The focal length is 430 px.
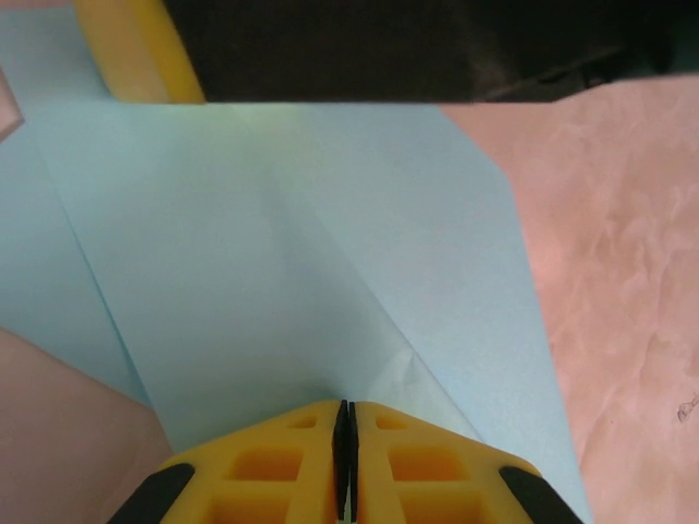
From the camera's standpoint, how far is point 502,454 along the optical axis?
68 mm

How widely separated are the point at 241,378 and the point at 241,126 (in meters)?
0.053

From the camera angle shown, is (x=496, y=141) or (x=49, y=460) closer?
(x=49, y=460)

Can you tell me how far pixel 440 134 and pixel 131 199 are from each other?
0.077m

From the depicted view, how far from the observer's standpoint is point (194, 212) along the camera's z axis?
0.087m

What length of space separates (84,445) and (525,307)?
11.0 centimetres

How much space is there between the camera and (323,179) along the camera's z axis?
0.099m

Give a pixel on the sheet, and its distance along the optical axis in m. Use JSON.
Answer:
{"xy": [273, 250], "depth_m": 0.093}

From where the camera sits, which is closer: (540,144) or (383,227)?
(383,227)

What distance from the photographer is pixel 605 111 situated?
14.2 centimetres

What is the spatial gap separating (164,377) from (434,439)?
0.168 ft

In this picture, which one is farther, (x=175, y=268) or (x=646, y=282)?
(x=646, y=282)

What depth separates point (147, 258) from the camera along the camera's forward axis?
82mm

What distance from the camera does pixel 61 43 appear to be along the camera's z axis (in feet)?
0.259

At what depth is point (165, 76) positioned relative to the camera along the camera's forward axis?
0.170 ft

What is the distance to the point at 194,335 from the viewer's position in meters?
0.085

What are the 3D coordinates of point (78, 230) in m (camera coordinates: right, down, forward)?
(-0.048, -0.006, 0.078)

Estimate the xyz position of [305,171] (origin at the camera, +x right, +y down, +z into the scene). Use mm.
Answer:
(-8, -21, 97)
